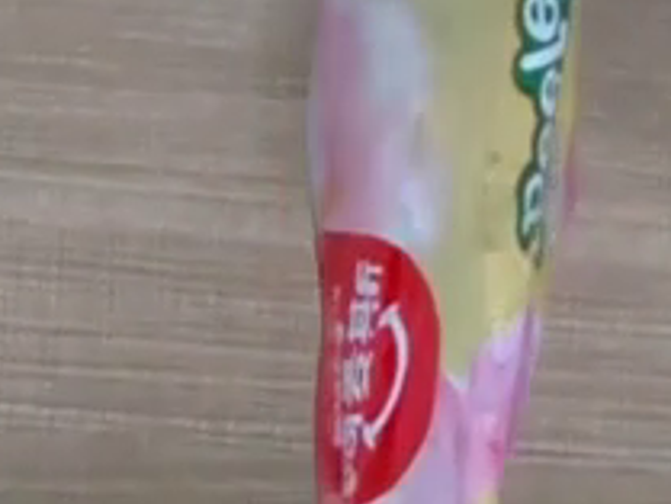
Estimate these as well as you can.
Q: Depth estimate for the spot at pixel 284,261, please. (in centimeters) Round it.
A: 31 centimeters
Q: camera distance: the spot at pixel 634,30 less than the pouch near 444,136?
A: no
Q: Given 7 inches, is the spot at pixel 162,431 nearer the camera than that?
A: no
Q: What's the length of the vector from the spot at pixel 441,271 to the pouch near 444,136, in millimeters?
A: 17 millimeters
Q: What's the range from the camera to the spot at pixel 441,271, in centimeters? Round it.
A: 13 centimeters
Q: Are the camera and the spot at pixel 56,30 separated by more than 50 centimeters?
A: no
